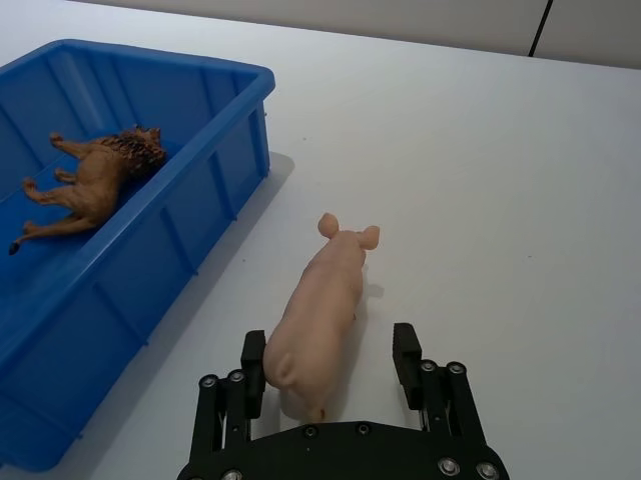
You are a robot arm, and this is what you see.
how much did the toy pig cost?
i can't tell what the pig cost from a photo.

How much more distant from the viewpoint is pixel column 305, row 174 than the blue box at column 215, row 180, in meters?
about 0.068 m

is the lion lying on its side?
yes, it's on its side.

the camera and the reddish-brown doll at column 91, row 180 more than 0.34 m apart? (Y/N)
N

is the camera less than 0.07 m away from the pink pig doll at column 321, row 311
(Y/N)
N

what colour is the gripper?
the gripper is black.

